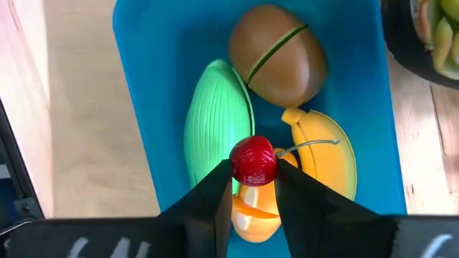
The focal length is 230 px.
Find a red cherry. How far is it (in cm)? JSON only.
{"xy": [252, 161], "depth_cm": 9.8}
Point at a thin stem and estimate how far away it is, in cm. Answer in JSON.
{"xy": [313, 142], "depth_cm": 14.9}
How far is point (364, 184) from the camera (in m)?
0.140
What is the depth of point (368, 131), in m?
0.130
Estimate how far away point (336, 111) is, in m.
0.163
